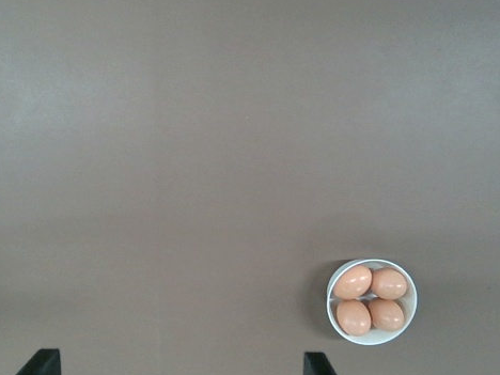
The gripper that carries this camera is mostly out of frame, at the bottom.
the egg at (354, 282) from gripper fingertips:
42.5 centimeters.
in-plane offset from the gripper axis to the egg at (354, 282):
Right 19.9 centimeters, down 7.8 centimeters.
